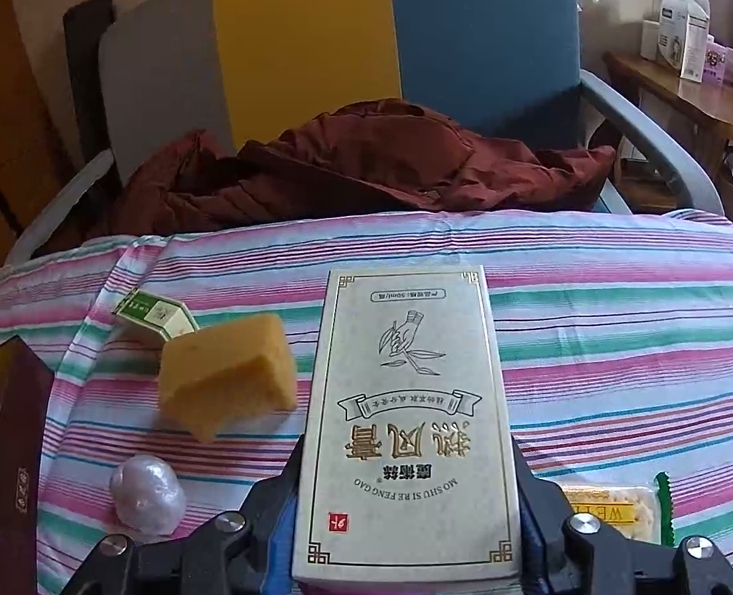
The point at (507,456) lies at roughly 3.5 inches from the camera.
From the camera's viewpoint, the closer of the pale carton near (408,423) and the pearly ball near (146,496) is the pale carton.
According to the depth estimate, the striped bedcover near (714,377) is 8.0 inches from the camera.
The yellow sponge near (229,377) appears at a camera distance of 8.3 inches.
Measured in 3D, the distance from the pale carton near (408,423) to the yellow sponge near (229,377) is 5.6 inches.
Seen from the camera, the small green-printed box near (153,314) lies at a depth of 11.1 inches.
